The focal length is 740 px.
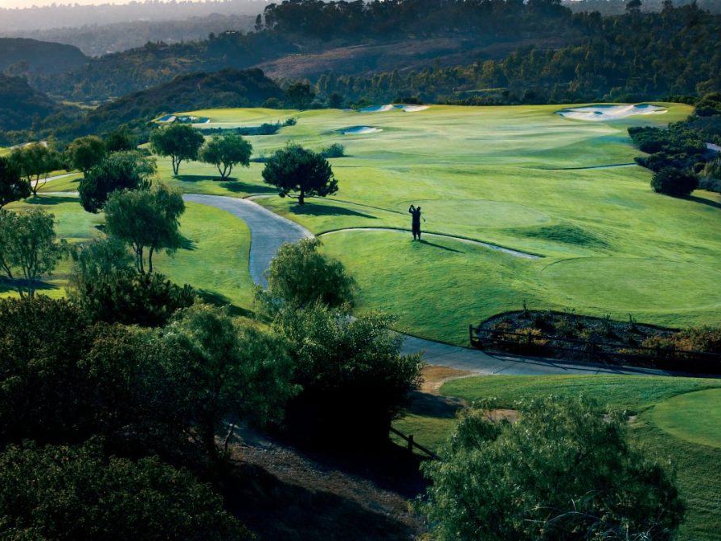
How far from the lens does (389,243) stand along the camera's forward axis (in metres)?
56.5

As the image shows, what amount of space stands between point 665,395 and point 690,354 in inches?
289

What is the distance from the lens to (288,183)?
73.6m

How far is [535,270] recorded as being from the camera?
50775 mm

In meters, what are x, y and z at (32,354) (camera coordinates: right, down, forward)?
(-9.29, 2.37, 21.17)

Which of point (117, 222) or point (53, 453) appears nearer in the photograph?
point (53, 453)

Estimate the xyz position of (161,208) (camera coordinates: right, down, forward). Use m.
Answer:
(-13.28, -4.14, 49.76)

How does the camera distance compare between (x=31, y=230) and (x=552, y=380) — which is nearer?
(x=552, y=380)

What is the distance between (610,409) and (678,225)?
62522 millimetres

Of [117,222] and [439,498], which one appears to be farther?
[117,222]

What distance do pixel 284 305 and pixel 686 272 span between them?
30.1 metres

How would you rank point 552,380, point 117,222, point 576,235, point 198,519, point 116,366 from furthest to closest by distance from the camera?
point 576,235, point 117,222, point 552,380, point 116,366, point 198,519

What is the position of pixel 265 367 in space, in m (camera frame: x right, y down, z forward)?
(-2.86, 2.94, 22.37)

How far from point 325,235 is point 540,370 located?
29763 millimetres

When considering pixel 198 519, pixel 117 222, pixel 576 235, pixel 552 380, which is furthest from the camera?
pixel 576 235

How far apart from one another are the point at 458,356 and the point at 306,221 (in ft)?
104

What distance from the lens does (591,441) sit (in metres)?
15.1

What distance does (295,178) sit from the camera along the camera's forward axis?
73.1m

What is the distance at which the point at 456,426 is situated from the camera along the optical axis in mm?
17583

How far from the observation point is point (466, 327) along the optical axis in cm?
4210

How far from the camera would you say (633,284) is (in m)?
47.5

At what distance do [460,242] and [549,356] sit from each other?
20.1 meters

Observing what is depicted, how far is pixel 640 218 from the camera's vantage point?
243ft
